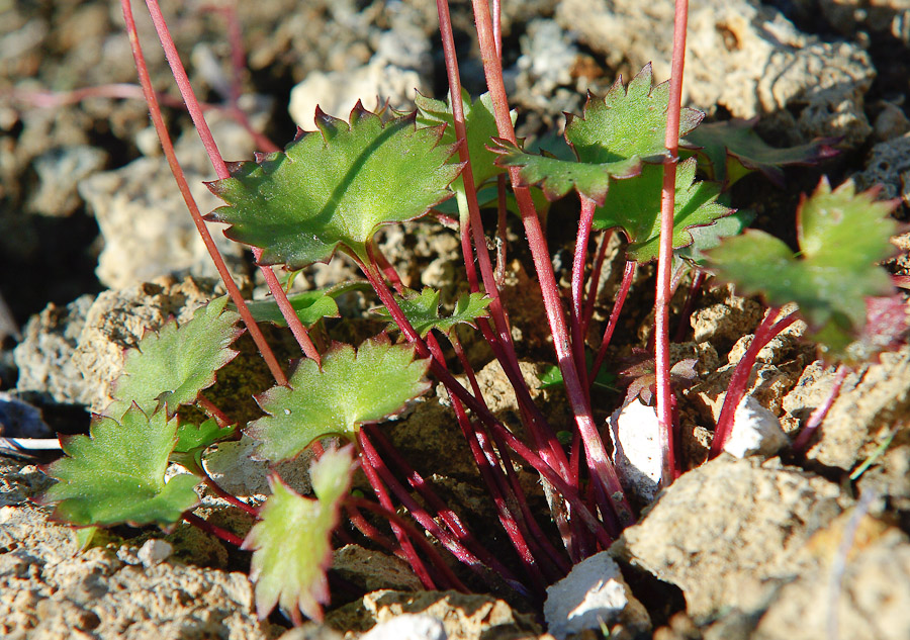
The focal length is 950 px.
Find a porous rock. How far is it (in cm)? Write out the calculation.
Position in the image: (730, 532)
Edge pixels: (633, 564), (839, 493)
Size in the image = sqrt((839 - 633)**2 + (564 - 493)**2) = 218 px
Real size ~ 2.4 cm
Depth = focal length * real size / size in the image = 950 * 2.4 / 218 = 10.5 cm
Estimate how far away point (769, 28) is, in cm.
17.0
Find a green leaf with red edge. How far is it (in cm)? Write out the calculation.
Position in the image: (336, 187)
Edge pixels: (210, 219), (453, 149)
Size in the image = sqrt((453 - 210)**2 + (219 - 149)**2) = 253 px
Real size ~ 3.3 cm
Depth = focal length * real size / size in the image = 950 * 3.3 / 253 = 12.4 cm
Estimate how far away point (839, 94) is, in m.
0.161
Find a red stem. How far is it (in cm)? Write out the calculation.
Position in the image: (744, 375)
Edge pixels: (708, 458), (779, 308)
Size in the image = sqrt((779 - 708)**2 + (458 - 308)**2) = 166 px
Real size ~ 2.0 cm
Depth = focal length * real size / size in the image = 950 * 2.0 / 166 = 11.4 cm
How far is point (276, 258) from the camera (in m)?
0.119
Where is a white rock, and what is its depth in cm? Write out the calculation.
Position in the image: (637, 448)
Edge pixels: (632, 401), (644, 499)
Size in the image = sqrt((644 - 632)**2 + (499 - 401)**2) = 99 px
Real size ~ 1.3 cm
Depth = focal length * real size / size in the image = 950 * 1.3 / 99 = 12.5 cm
